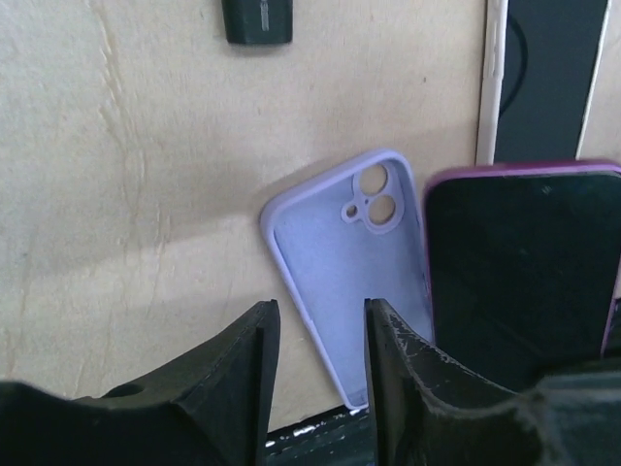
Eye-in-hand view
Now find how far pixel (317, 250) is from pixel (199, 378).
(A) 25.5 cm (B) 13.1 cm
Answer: (B) 13.1 cm
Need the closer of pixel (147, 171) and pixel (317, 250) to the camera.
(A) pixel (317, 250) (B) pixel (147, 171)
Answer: (B) pixel (147, 171)
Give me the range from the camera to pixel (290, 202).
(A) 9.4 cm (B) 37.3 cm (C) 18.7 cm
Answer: (C) 18.7 cm
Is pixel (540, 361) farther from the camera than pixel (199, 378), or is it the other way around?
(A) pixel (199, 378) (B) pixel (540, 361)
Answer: (B) pixel (540, 361)
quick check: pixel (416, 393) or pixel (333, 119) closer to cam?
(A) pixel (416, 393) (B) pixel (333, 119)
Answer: (A) pixel (416, 393)
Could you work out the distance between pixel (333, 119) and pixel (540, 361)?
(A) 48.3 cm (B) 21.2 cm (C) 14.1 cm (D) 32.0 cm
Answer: (C) 14.1 cm
